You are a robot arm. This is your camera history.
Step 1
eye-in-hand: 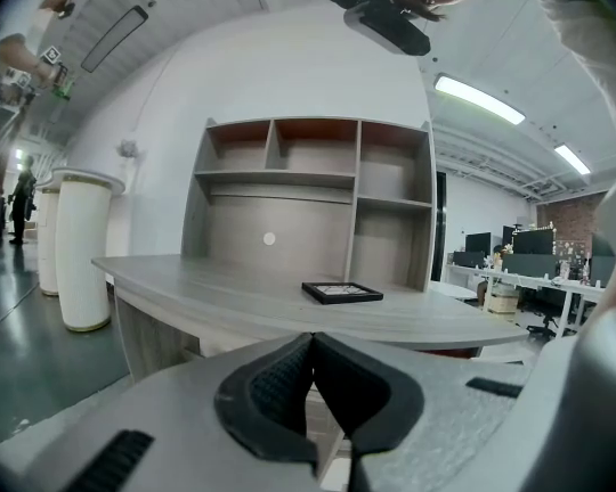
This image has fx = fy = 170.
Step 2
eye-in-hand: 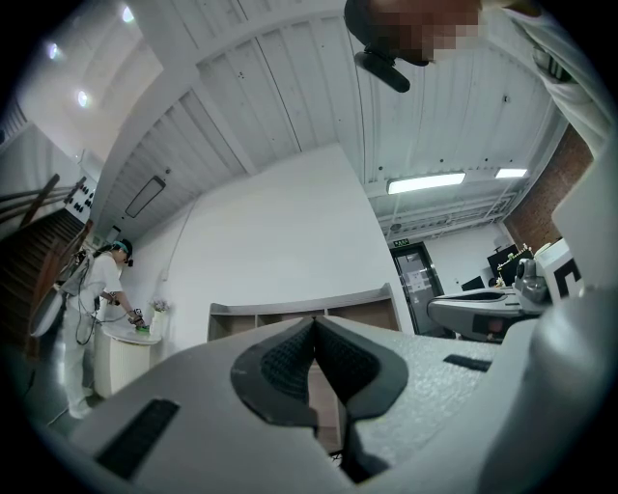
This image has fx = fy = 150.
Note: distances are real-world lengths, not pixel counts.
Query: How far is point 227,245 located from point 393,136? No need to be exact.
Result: 208 cm.
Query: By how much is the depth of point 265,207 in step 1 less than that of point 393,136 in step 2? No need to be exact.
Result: 66 cm.
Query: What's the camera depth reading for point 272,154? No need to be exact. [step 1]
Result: 57 cm.
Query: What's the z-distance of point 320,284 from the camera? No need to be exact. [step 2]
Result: 71 cm.
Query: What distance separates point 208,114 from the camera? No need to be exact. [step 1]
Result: 72 cm.
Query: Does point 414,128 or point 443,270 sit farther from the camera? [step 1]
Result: Point 443,270.
